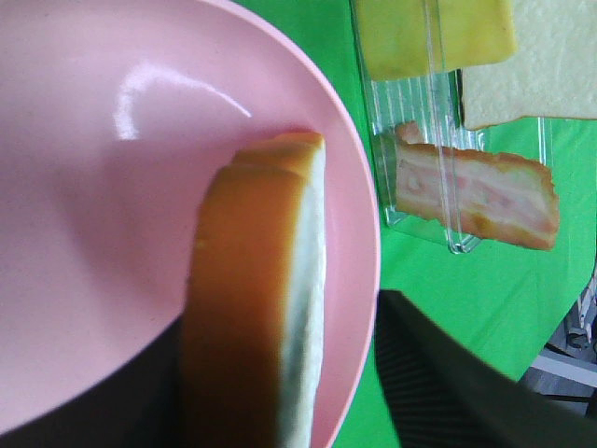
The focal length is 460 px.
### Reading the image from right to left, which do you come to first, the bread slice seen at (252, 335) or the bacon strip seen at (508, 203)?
The bacon strip

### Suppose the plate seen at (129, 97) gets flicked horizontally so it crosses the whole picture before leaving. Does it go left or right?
Right

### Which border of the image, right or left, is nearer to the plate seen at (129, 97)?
Left

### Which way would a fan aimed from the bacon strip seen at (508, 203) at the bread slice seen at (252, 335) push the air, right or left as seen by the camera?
Left

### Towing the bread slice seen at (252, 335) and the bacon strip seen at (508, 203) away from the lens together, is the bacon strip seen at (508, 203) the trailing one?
No

